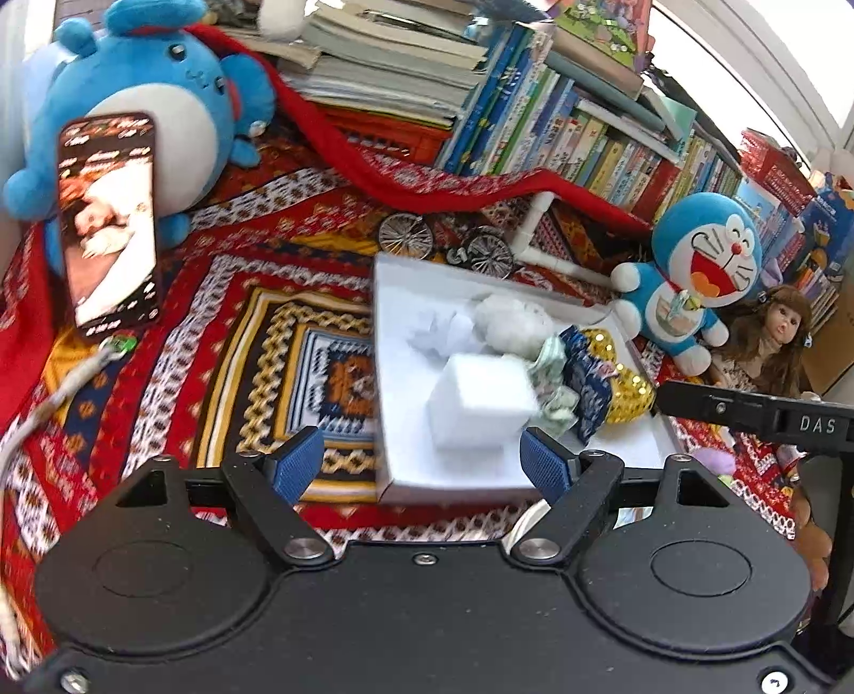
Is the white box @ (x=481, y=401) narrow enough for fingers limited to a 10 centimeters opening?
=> Yes.
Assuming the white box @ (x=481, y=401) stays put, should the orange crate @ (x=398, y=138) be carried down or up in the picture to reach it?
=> Down.
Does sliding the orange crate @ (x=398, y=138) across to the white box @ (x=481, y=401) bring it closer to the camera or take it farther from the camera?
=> Closer.
